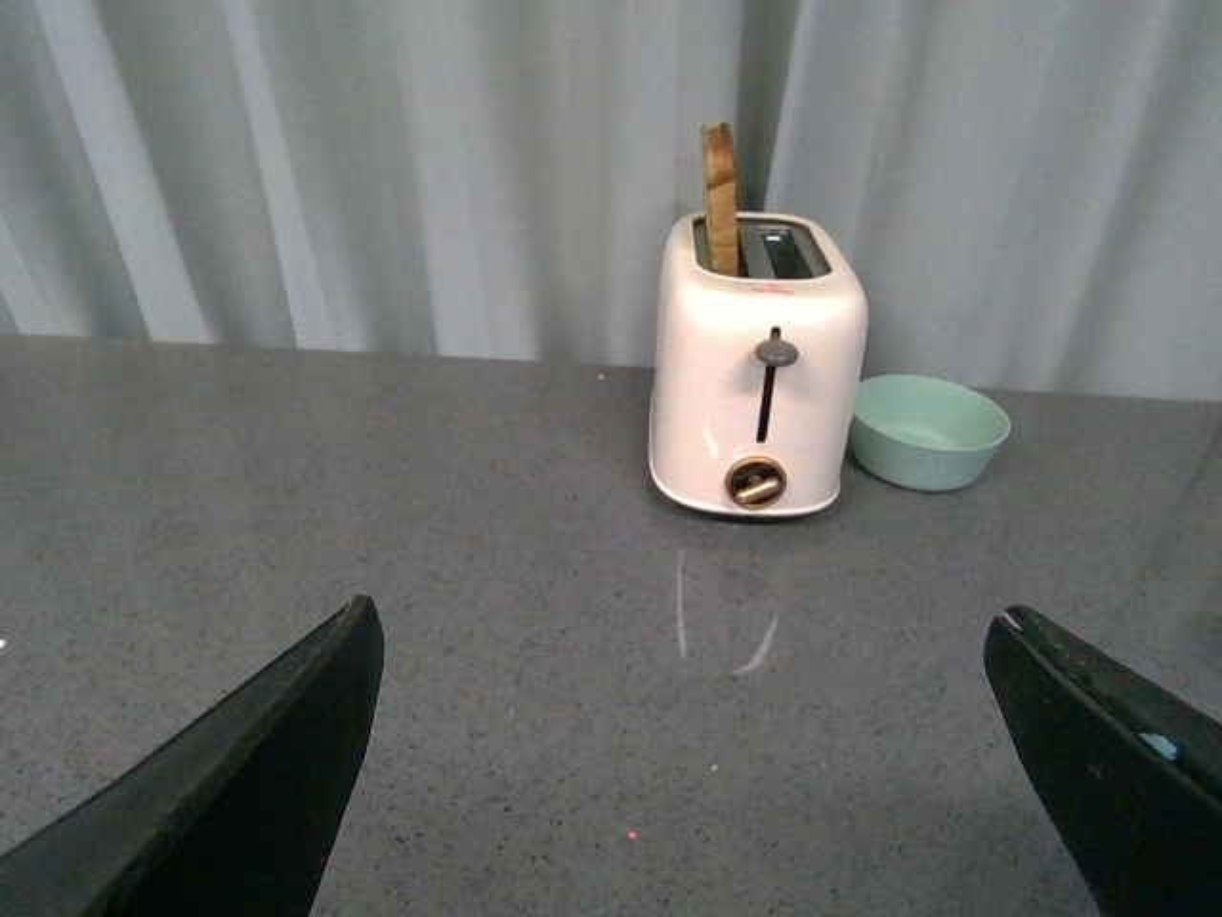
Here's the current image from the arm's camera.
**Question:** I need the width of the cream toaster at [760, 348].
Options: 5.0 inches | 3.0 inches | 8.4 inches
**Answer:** 5.0 inches

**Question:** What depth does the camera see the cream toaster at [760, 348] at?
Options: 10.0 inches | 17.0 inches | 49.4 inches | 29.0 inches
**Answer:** 17.0 inches

